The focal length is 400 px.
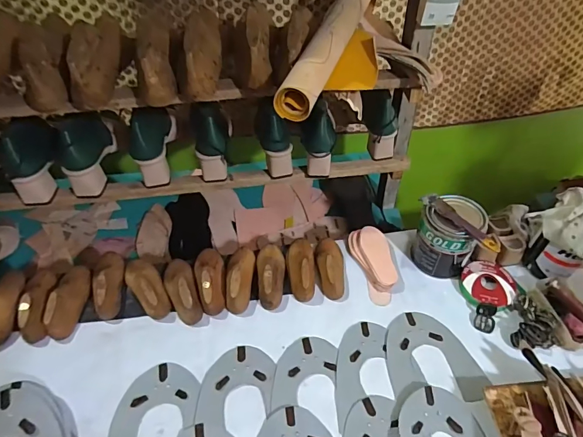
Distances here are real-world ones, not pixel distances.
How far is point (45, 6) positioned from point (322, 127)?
633 millimetres

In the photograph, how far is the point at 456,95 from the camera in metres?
1.109

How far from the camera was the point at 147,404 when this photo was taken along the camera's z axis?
615 mm

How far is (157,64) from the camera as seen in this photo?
58.4 cm

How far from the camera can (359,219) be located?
1.012 meters

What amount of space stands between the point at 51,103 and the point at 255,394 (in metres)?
0.525

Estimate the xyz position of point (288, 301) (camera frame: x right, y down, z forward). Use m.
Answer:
(-0.003, 0.151, 0.725)

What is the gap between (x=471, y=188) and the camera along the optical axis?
137.1 centimetres

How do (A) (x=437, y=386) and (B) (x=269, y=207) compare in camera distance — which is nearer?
(A) (x=437, y=386)

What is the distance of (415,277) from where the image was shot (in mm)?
745

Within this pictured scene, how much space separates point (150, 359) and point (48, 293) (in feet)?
0.697

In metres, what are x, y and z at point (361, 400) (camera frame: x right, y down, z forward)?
(0.108, 0.279, 0.600)

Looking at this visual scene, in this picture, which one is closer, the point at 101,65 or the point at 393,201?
the point at 101,65

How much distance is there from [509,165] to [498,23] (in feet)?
1.704

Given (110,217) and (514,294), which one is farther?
(110,217)

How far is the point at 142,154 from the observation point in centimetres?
73.0

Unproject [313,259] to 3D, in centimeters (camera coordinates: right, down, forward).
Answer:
(4.5, 8.0, 75.9)

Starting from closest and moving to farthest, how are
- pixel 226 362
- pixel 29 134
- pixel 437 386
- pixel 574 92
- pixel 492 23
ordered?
pixel 437 386 < pixel 226 362 < pixel 29 134 < pixel 492 23 < pixel 574 92

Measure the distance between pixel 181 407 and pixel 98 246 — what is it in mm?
558

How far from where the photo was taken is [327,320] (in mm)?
692

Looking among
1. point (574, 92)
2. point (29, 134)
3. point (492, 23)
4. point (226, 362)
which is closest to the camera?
point (226, 362)

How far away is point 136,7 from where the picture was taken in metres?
0.863

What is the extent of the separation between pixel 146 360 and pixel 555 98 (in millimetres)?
1311
